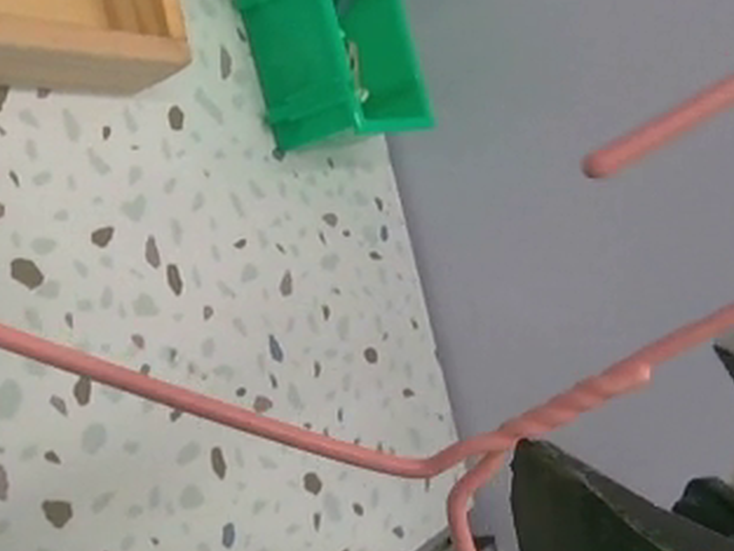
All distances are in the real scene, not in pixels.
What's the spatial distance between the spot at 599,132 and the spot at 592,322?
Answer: 156 millimeters.
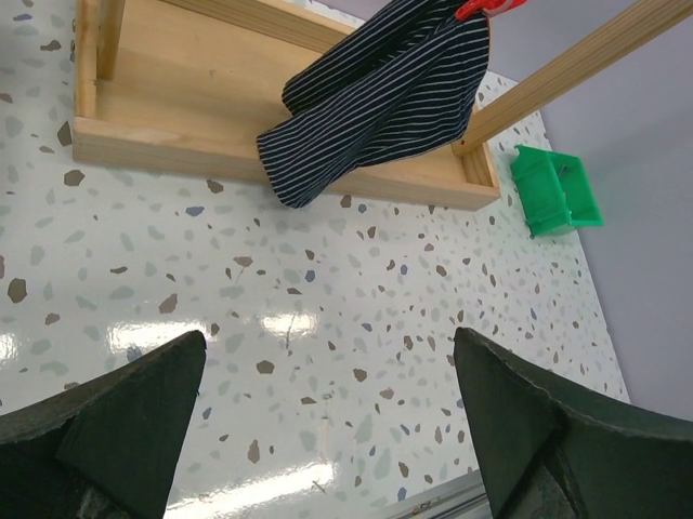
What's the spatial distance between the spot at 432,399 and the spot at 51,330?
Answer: 417 millimeters.
